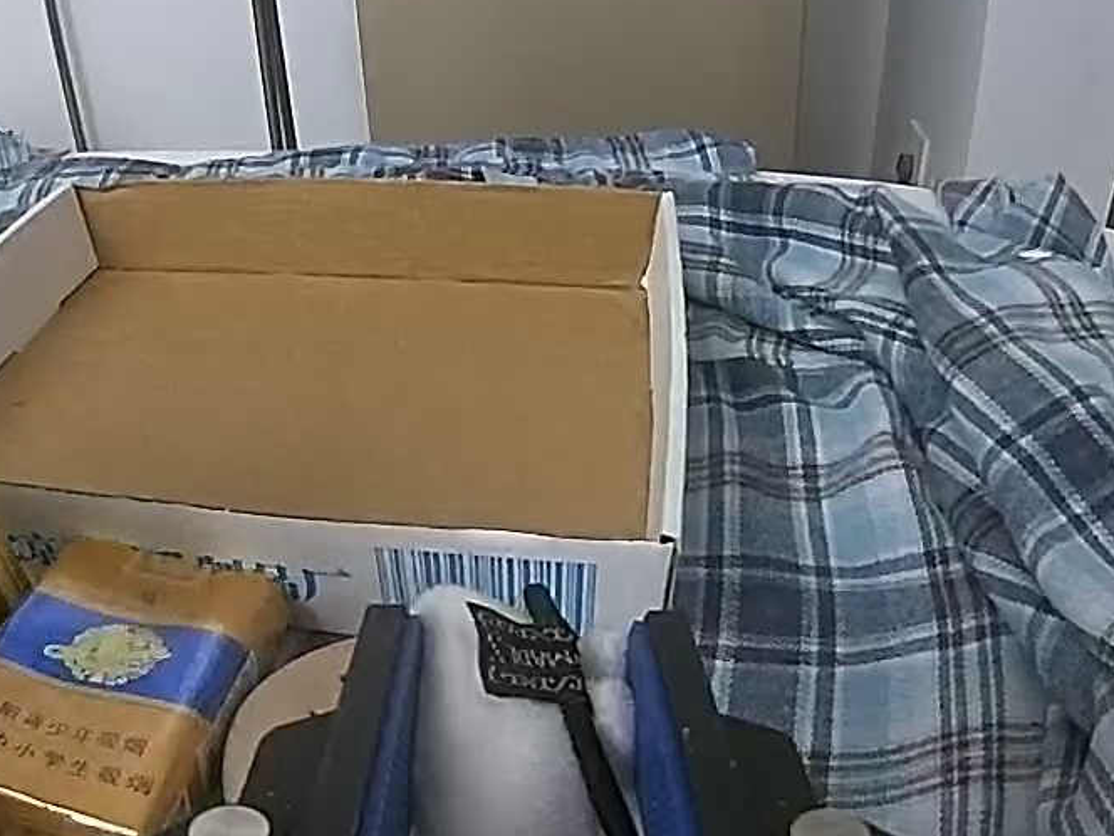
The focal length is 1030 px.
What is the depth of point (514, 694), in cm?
10.7
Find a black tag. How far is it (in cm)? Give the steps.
Location: (519, 658)
Opposite edges: (476, 648), (581, 666)
Span in pixels = sqrt((581 - 476)^2 + (666 - 648)^2) = 107 px
Real span: about 1.2 cm
Depth = focal length * real span / span in pixels = 1030 * 1.2 / 107 = 11.6 cm
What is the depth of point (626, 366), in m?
0.339
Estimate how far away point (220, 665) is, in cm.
19.9
